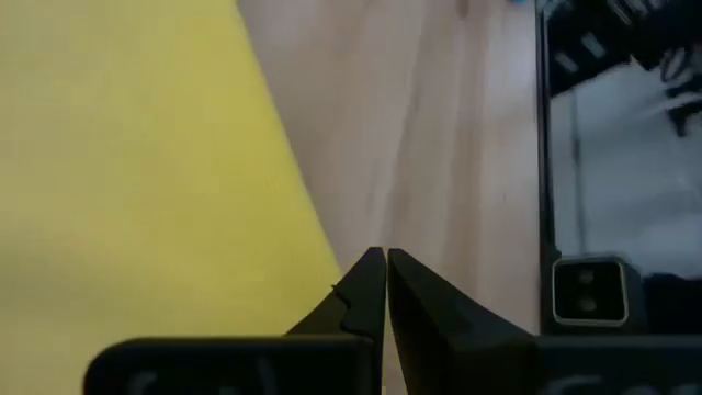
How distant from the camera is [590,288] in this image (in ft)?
0.737

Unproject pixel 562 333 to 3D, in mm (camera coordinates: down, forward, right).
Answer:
(86, 229, 136)

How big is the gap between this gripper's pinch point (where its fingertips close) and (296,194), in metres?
0.068

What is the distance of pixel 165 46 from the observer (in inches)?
5.79

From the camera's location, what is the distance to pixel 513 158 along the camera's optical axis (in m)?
0.271

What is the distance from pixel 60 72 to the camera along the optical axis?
0.124m

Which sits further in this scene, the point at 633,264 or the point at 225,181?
the point at 633,264

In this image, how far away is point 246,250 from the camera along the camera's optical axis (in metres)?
0.144

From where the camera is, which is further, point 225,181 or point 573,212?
point 573,212

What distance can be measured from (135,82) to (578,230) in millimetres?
324

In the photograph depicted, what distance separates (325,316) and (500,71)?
292mm

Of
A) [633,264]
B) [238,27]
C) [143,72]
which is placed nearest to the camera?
[143,72]

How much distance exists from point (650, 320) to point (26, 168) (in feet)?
1.011

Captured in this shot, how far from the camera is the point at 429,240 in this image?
0.660 ft

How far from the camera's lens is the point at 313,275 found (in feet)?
0.514

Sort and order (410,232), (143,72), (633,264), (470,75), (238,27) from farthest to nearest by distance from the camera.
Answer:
(470,75) → (633,264) → (410,232) → (238,27) → (143,72)

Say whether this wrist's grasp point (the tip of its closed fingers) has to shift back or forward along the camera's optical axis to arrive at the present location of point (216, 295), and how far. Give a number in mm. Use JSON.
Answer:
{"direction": "forward", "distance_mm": 24}

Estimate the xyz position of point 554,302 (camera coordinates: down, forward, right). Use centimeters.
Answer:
(6.8, 23.7, 13.5)

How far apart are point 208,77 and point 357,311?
132 millimetres

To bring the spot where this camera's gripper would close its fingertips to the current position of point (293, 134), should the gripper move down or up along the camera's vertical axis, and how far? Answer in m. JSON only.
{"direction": "up", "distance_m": 0.051}

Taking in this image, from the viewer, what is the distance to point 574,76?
55.5cm

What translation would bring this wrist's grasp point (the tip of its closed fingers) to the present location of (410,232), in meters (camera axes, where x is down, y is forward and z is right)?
(-0.002, 0.086, 0.021)

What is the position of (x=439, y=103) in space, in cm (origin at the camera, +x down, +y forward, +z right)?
(-6.6, 23.9, 5.7)

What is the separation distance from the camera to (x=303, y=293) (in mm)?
152

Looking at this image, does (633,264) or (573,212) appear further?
(573,212)

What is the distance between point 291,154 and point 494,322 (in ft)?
0.411

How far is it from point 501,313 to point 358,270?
0.552 ft
